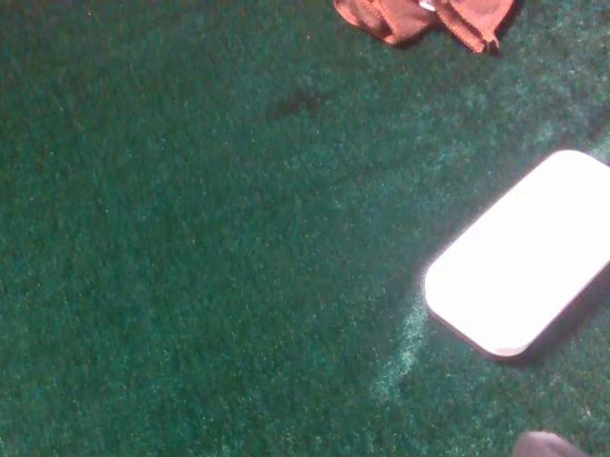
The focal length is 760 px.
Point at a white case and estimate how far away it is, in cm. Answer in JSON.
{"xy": [520, 252], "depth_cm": 39.6}
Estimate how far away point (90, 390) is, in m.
0.406
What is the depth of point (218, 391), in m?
0.398
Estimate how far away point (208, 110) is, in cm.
50.8
